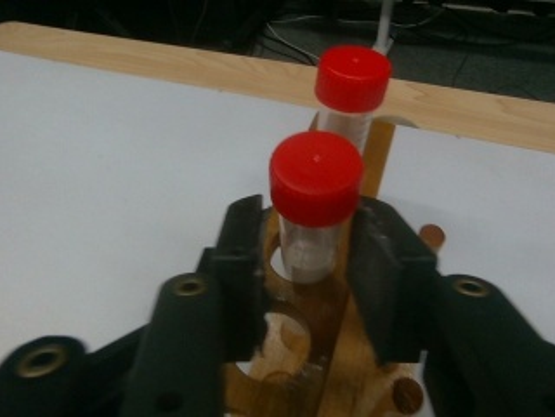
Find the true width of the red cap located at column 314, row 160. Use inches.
0.6 inches
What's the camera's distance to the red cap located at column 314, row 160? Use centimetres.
6.8 centimetres
